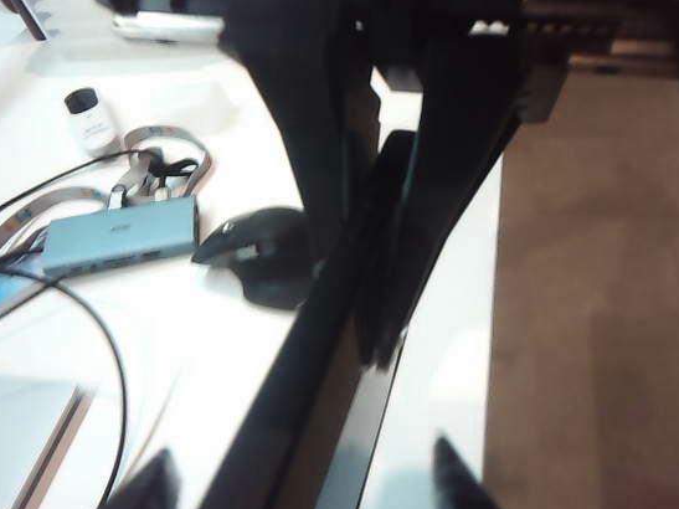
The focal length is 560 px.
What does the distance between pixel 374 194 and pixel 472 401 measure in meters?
0.238

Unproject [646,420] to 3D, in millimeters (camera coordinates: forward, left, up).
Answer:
(1062, -581, -314)

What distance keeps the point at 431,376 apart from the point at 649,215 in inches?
48.15

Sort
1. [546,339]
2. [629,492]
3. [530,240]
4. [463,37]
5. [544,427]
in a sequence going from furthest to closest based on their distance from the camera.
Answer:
[530,240]
[546,339]
[544,427]
[629,492]
[463,37]

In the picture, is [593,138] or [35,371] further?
[593,138]

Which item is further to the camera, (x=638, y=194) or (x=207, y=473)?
(x=638, y=194)

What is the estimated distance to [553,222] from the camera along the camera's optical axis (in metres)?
1.387

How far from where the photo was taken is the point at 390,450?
1.083ft

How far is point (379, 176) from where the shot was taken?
143 mm

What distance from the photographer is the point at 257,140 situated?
0.559 metres

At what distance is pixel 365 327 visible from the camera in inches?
5.03

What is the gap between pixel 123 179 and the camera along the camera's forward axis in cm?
52.3

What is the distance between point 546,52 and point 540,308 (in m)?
1.212

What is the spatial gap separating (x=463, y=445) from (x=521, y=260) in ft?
3.568

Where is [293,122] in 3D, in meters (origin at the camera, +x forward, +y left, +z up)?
(0.134, 0.011, 0.032)

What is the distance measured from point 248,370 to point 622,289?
3.603 feet

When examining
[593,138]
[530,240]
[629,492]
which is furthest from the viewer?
[593,138]

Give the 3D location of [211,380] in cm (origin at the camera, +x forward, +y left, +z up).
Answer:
(38.5, 8.6, -8.4)

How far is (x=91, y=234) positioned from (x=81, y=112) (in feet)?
0.683

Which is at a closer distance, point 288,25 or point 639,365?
point 288,25

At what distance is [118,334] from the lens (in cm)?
42.6

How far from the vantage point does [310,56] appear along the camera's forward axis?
0.124 metres

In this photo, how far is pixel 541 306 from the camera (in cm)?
125.2
